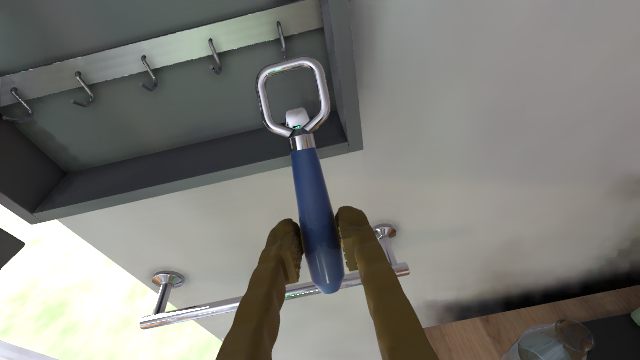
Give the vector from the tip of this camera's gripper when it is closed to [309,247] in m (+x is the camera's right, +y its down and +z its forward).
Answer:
(-0.006, 0.006, -0.012)

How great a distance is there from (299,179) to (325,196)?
18 millimetres

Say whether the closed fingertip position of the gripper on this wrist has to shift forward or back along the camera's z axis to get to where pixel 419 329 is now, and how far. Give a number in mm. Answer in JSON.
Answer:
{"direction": "back", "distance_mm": 98}

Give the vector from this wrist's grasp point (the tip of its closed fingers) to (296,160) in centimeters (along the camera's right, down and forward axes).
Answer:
(-1.3, -4.4, -1.4)

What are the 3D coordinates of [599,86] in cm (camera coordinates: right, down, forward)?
(30.5, -10.2, 29.8)

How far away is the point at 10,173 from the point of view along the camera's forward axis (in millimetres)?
225

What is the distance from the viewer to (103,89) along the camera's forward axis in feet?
0.736

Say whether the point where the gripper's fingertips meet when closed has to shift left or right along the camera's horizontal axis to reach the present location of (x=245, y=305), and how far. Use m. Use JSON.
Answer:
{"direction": "left", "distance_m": 0.027}

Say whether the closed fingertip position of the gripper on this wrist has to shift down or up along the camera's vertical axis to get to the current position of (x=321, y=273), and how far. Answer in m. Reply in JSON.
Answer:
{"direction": "down", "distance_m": 0.021}

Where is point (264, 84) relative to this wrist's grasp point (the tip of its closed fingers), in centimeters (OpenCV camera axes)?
(-3.2, -8.9, -1.0)

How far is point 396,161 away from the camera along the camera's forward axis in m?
0.336

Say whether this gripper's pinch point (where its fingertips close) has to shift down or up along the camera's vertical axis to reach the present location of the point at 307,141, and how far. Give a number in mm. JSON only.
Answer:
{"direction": "up", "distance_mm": 55}

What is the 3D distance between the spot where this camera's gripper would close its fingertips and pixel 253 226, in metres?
0.237

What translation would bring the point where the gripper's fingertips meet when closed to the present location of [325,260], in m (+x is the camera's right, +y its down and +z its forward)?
(0.003, 0.013, -0.013)

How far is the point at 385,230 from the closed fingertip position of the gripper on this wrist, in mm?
268

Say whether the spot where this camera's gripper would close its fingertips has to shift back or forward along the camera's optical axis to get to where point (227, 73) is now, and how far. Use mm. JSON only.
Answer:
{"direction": "forward", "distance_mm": 57}

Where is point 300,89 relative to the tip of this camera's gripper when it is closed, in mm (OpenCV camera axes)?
(-17, -114, 74)

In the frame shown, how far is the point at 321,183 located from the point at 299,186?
13 mm

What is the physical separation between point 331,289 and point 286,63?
13.4 centimetres

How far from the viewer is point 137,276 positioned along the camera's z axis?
43.3 cm
